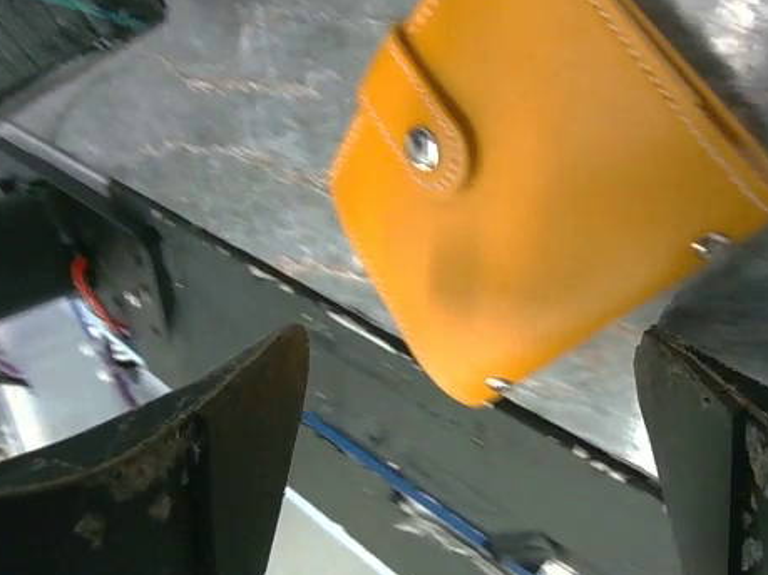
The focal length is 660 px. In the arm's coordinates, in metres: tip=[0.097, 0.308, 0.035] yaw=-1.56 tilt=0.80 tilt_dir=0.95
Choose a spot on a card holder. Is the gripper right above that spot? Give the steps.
Card holder: pixel (541, 171)
Where the gripper would land: (504, 322)
Gap right in the image ≈ 0.008 m
Gap up in the image ≈ 0.039 m
Image right, in the arm's axes = (cos(yaw), sin(yaw)) = (cos(-1.56), sin(-1.56)) = (0.011, -1.000)
Image up, in the arm's axes = (-sin(yaw), cos(yaw)) = (1.000, 0.011)
Move = gap right · image right + gap up · image up = 0.008 · (0.011, -1.000) + 0.039 · (1.000, 0.011) = (0.039, -0.008) m
New position = tip + move = (0.097, 0.308) + (0.039, -0.008) = (0.136, 0.300) m
Distance to move = √(0.039² + (-0.008)²) = 0.040 m
Lined up (within 0.02 m)? 0.040 ≥ 0.02, so no
